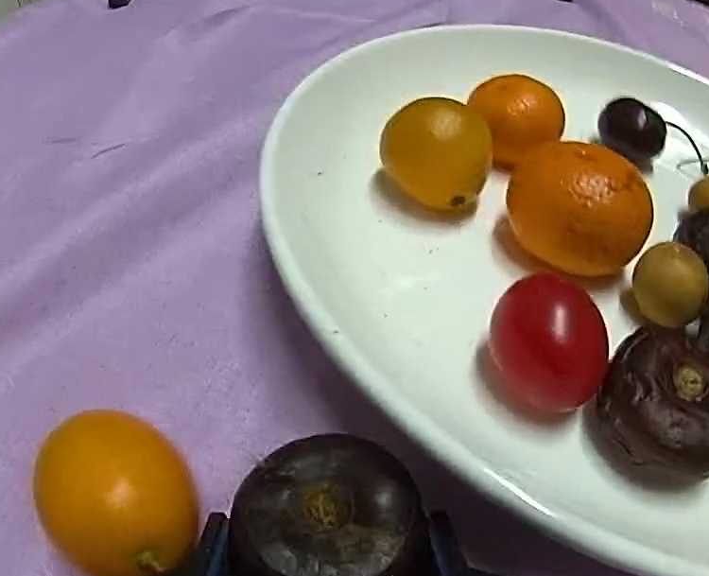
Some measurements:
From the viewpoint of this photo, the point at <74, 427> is 101 mm away.
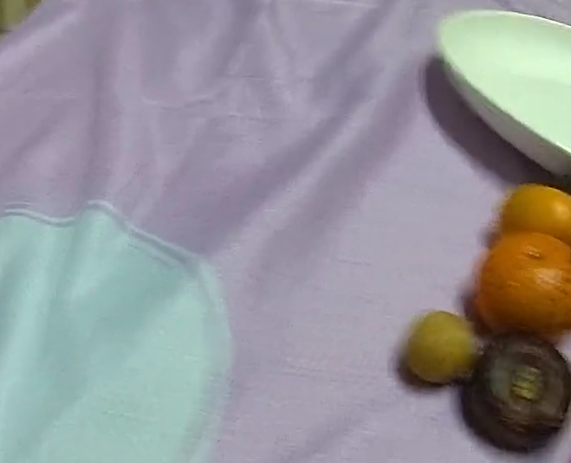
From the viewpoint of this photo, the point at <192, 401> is 160 mm away.
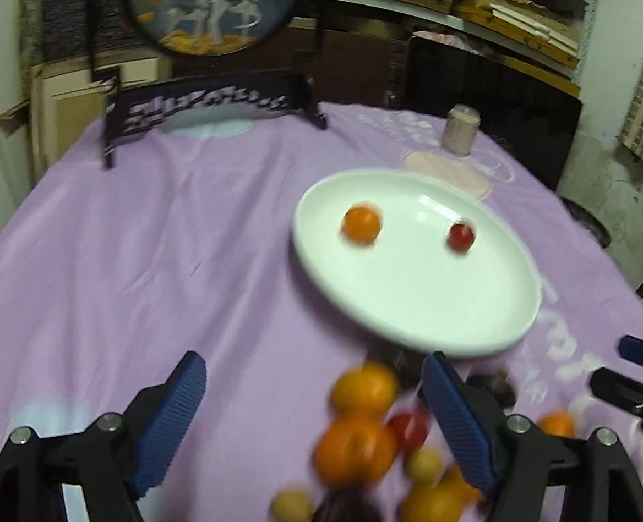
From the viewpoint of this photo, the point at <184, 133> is 506 mm away.
